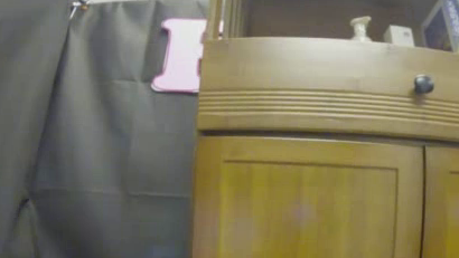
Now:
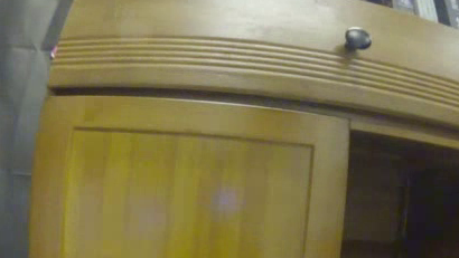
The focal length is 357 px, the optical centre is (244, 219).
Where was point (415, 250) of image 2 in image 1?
out of view
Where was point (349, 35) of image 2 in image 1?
[417, 81]
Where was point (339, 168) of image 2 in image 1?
[417, 185]
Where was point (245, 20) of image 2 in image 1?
[339, 73]
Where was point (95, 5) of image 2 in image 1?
[221, 62]
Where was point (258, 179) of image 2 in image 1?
[360, 196]
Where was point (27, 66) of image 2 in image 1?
[131, 97]
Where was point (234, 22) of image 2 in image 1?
[331, 76]
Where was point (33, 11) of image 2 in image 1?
[125, 45]
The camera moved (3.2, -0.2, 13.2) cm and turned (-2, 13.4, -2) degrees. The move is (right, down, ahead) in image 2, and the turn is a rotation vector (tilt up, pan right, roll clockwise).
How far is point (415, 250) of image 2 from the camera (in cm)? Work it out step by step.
Match in image 1: out of view, so can't triangulate
Depth by eye ~ 69.0 cm
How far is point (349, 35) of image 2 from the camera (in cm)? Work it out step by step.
Match in image 1: (417, 81)
Lens distortion: too large to triangulate
Depth by eye ~ 30.4 cm
